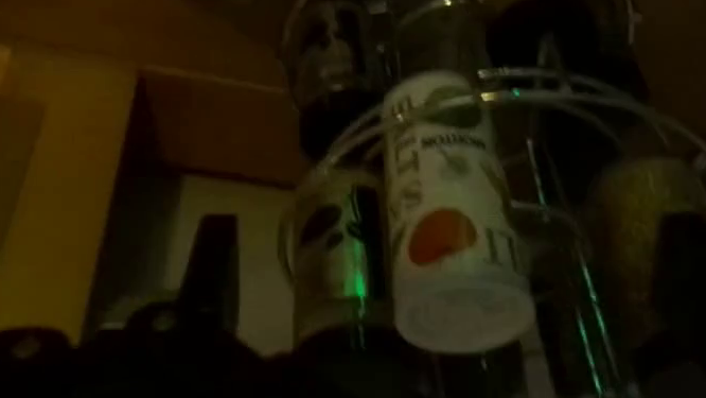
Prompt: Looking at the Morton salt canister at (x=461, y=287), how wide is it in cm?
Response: Roughly 3.7 centimetres

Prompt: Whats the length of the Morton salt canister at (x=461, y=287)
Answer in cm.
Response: Roughly 7.8 centimetres

